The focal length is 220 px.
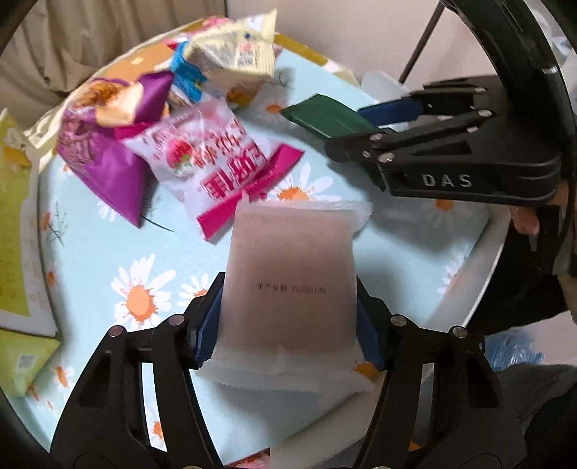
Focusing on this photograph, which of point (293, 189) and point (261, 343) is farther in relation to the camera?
point (293, 189)

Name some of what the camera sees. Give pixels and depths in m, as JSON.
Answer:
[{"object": "pale packet", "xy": [289, 285], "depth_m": 0.104}]

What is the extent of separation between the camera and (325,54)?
26.34 inches

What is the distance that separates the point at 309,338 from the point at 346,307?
0.023m

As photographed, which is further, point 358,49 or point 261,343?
point 358,49

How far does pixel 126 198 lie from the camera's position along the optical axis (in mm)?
146

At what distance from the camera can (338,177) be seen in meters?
0.170

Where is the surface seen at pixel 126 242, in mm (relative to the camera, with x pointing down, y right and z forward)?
(16, -135, 149)

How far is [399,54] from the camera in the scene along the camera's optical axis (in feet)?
1.486

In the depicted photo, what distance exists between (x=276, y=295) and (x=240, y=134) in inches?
4.55

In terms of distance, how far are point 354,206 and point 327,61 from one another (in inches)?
27.59

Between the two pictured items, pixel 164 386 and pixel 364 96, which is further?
pixel 364 96

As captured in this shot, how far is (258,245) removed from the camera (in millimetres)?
114

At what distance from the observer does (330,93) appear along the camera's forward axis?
21.1cm

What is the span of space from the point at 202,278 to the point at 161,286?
0.112 feet

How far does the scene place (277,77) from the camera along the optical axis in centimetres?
21.3

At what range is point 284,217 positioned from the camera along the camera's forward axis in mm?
122

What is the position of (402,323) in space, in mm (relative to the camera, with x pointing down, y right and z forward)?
(40, 46, 74)
